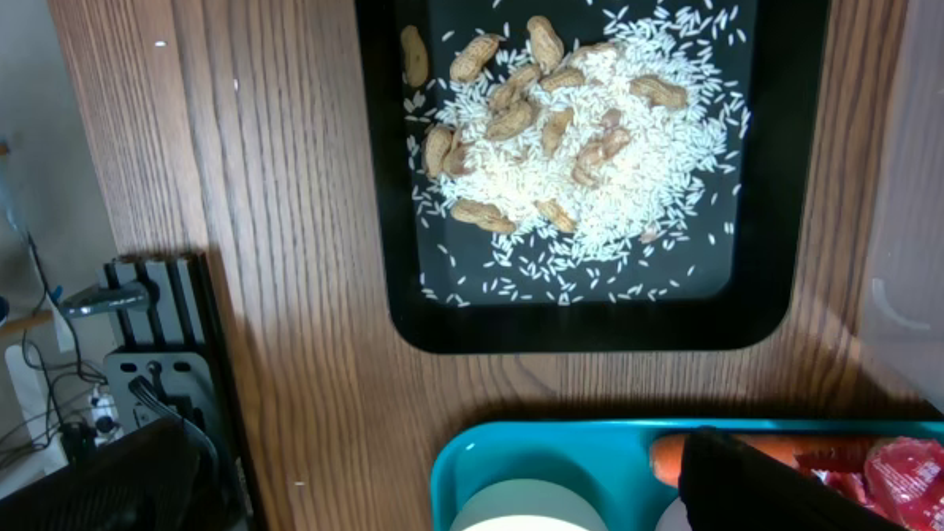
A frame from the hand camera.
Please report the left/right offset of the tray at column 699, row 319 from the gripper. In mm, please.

Roughly 136 mm to the right for the tray at column 699, row 319.

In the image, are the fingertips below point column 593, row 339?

Yes.

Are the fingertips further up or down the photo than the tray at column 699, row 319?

In the photo, the fingertips appear further down.

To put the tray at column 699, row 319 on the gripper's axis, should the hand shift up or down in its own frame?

For pointing at the tray at column 699, row 319, the required vertical shift in gripper coordinates is down.

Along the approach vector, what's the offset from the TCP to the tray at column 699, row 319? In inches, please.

About 6.1 in along the axis.

